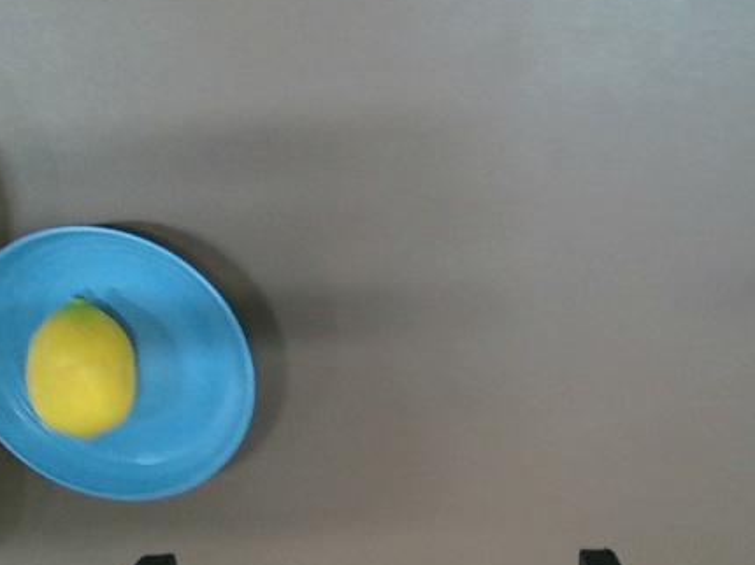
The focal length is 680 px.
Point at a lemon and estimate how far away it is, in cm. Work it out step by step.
Position in the image: (79, 369)
Opposite edges: (80, 299), (80, 437)
Apparent size = 437 - 299 = 138 px
Physical size: about 8.8 cm
Distance from the camera = focal length * physical size / apparent size = 680 * 8.8 / 138 = 43.4 cm
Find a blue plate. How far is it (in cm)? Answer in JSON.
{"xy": [195, 390], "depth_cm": 47.0}
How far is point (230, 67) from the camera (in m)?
0.405
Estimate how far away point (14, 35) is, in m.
0.404
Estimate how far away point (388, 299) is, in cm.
45.2
